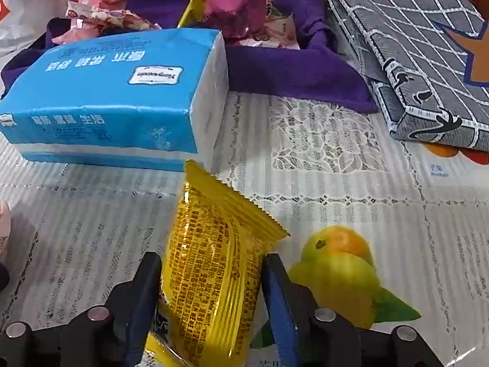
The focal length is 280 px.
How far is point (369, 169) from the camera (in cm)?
15.9
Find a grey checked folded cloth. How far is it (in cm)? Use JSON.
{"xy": [435, 50], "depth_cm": 20.0}
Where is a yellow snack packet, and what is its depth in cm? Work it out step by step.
Pixel: (215, 280)
Edge pixels: (161, 274), (256, 302)
Apparent size = √((256 − 161)² + (302 − 274)²) = 99 px
Real size ≈ 3.5 cm
Depth = focal length × real size ÷ apparent size = 280 × 3.5 ÷ 99 = 9.9 cm
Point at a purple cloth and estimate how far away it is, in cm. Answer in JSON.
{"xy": [275, 69], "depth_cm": 18.7}
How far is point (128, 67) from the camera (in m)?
0.14
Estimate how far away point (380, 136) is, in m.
0.17
